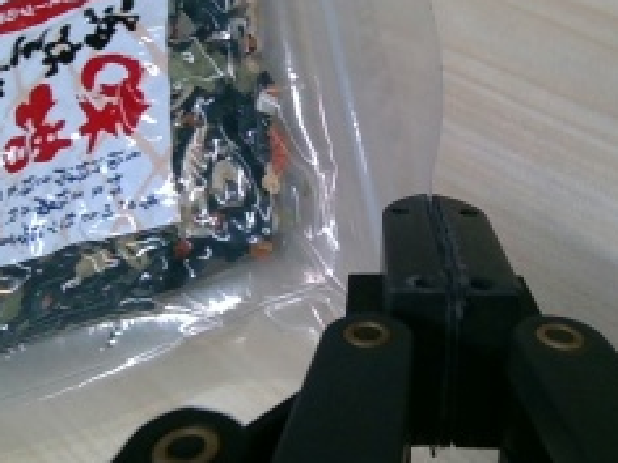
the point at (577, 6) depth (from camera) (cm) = 15
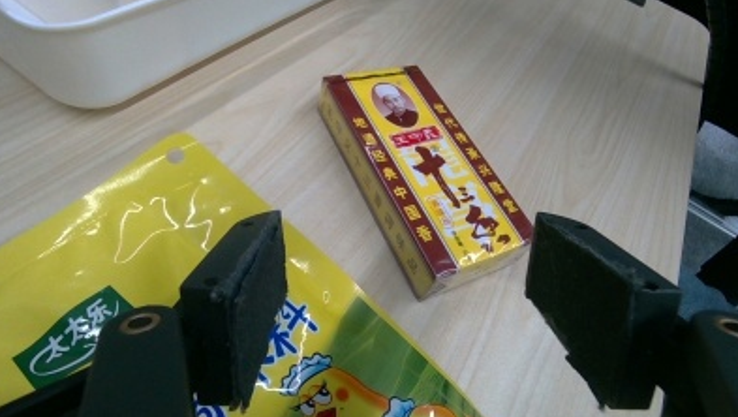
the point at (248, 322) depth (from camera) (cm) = 7
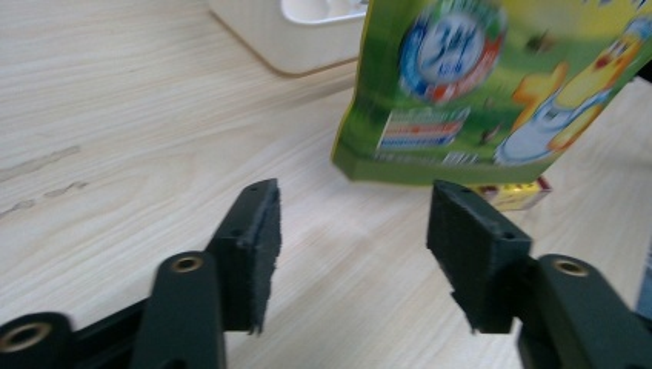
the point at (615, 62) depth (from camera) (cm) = 16
